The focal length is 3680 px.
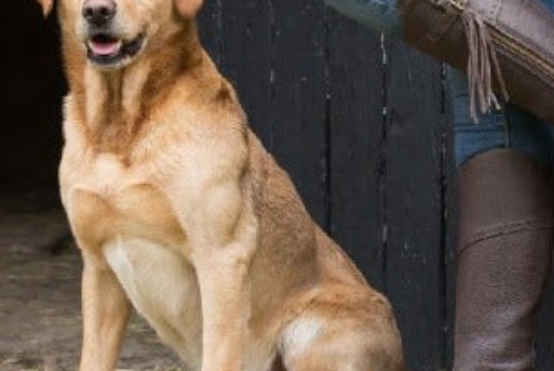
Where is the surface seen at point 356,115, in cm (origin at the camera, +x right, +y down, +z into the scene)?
(20, -17, 917)

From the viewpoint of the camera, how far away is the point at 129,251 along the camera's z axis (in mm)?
7865

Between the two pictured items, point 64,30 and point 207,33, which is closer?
point 64,30

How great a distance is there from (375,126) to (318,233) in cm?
64

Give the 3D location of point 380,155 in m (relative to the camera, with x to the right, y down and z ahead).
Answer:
(0.26, -0.07, 9.10)

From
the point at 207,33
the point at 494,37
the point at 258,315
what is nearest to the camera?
the point at 494,37

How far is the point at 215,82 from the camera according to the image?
8028mm

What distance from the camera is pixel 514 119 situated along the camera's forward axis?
7.33 metres

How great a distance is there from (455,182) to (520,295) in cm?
153

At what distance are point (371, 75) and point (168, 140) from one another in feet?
4.83

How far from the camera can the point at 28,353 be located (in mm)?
10615

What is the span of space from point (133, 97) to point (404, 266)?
1.46 metres

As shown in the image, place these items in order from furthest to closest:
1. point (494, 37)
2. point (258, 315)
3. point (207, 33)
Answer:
1. point (207, 33)
2. point (258, 315)
3. point (494, 37)

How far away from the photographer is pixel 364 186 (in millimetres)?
9197

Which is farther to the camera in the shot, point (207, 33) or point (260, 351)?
point (207, 33)

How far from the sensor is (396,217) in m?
9.09

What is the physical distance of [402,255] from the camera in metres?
9.10

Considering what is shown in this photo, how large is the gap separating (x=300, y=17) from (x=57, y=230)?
252 inches

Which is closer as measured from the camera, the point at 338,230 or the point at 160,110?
the point at 160,110

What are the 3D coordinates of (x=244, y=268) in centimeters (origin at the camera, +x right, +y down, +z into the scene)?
(-7, 17, 775)

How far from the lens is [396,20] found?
708cm

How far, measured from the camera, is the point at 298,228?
832 cm

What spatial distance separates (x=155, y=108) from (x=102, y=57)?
29 cm
